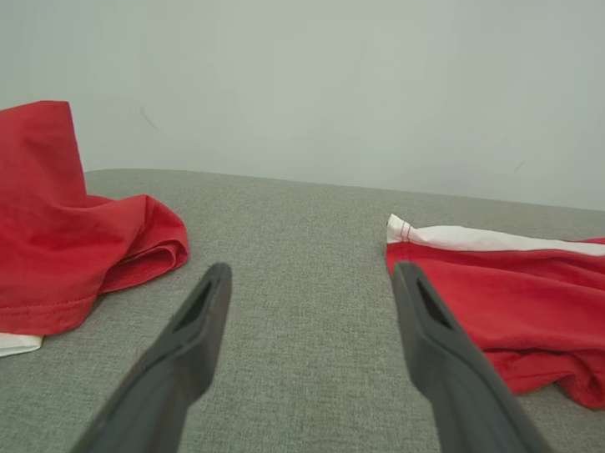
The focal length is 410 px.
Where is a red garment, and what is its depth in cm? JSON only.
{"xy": [19, 245], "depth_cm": 22.4}
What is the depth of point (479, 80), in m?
0.526
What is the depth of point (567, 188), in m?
0.582
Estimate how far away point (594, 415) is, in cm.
19.4
